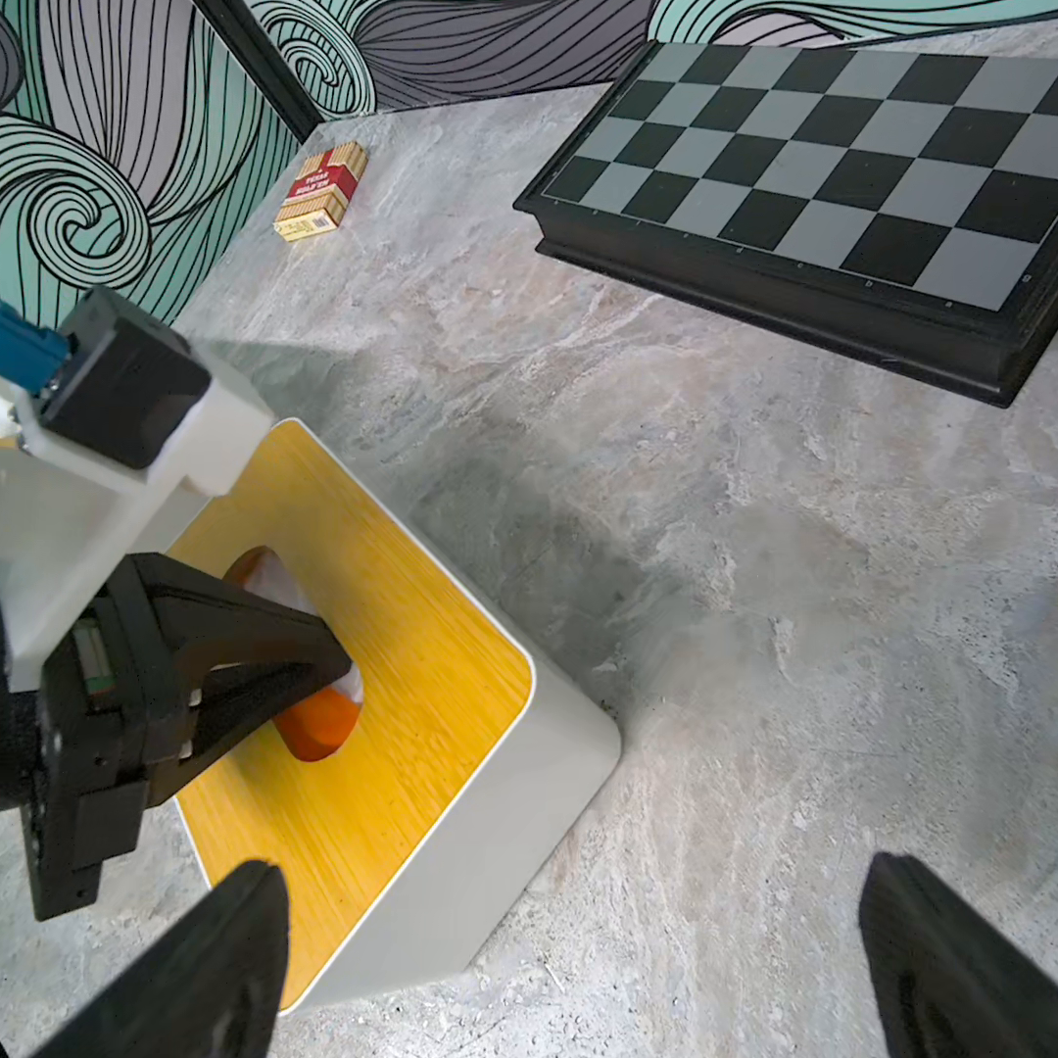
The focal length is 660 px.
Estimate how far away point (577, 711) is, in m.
0.249
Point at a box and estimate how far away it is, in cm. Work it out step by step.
Pixel: (322, 191)
Endpoints: (299, 238), (346, 143)
Size in the image = √((346 − 299)² + (238 − 143)²) = 106 px
Real size ≈ 10.1 cm
Depth = focal length × real size ÷ size in the image = 660 × 10.1 ÷ 106 = 62.9 cm
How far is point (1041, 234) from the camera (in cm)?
27.5
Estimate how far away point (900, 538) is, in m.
0.278
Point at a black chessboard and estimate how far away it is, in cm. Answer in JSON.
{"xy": [890, 203], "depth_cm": 30.9}
